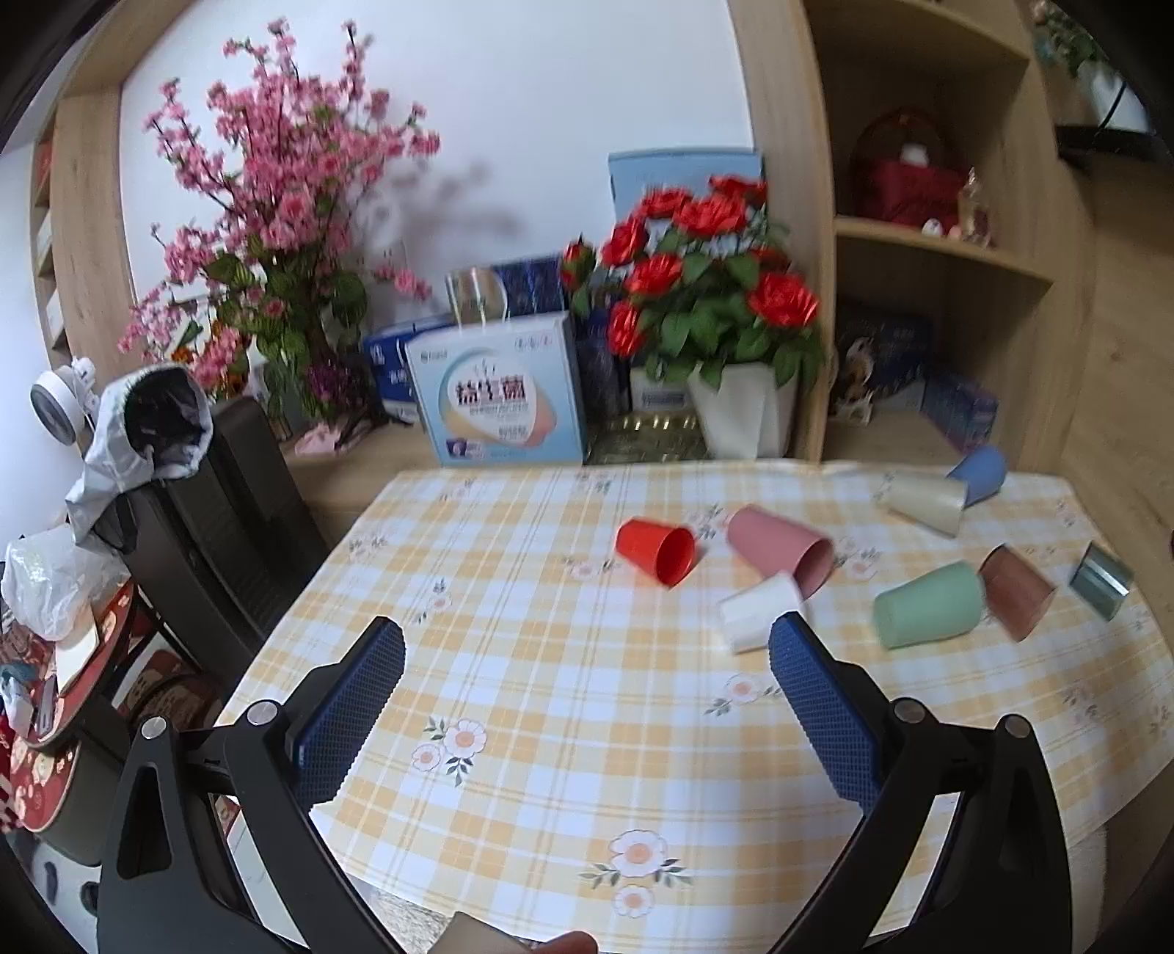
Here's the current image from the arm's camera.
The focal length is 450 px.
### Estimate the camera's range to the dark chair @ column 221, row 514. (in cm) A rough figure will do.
56 cm, roughly.

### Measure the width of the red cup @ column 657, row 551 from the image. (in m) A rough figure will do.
About 0.06 m.

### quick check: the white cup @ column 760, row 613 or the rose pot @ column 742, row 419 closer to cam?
The closer one is the white cup.

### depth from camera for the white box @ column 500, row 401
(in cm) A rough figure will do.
Maybe 71 cm.

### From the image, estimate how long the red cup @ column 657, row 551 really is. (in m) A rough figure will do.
I'd say 0.09 m.

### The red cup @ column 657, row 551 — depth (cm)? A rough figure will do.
That's 42 cm.

